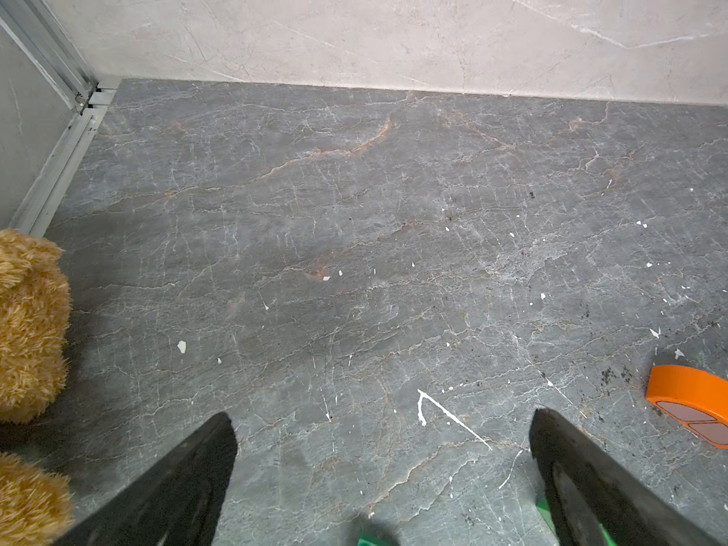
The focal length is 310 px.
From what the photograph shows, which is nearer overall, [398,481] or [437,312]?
[398,481]

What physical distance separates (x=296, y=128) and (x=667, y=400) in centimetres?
45.1

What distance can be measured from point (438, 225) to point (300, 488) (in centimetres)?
25.0

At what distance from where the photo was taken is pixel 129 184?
337 mm

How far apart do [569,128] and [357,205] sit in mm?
322

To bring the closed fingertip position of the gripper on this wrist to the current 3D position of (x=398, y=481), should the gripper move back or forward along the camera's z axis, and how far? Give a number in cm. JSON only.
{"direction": "forward", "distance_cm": 13.3}

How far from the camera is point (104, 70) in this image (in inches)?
16.57

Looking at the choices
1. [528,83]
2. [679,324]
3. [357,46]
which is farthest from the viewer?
[528,83]

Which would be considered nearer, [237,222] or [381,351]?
[381,351]

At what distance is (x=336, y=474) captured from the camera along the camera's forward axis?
0.760ft

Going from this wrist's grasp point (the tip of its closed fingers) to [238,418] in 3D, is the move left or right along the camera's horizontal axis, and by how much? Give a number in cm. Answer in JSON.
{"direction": "left", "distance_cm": 10.2}

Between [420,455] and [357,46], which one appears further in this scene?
[357,46]

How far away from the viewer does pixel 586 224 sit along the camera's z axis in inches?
13.06

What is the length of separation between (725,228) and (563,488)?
0.474m

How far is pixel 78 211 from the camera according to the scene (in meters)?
0.321

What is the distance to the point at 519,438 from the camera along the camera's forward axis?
0.793 feet

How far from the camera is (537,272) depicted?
30.4 cm

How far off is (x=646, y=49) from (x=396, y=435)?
0.574m

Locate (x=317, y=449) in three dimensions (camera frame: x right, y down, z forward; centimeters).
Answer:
(-3.4, 12.4, 23.8)

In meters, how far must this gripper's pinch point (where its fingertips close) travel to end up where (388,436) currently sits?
0.163

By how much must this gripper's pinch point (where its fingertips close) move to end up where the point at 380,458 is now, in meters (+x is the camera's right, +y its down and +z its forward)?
(0.006, 0.084, 0.139)

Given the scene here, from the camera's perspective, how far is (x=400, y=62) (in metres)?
0.408

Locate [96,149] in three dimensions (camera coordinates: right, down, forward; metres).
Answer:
(-0.294, -0.128, 0.355)

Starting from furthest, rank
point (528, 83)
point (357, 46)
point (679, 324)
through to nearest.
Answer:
point (528, 83)
point (357, 46)
point (679, 324)

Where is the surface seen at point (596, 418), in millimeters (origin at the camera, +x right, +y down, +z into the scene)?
(197, 115, 249)

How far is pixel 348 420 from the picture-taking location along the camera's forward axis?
246mm

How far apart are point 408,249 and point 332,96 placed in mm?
237
